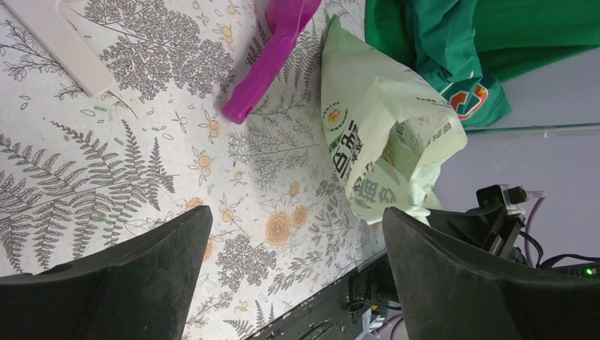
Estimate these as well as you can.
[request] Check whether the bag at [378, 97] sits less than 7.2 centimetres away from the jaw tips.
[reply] Nope.
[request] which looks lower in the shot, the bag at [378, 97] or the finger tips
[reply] The finger tips.
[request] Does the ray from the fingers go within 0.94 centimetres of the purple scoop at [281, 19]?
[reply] Nope.
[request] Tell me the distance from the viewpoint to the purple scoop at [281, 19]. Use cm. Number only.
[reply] 31.8
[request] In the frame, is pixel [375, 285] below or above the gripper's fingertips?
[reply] Below.
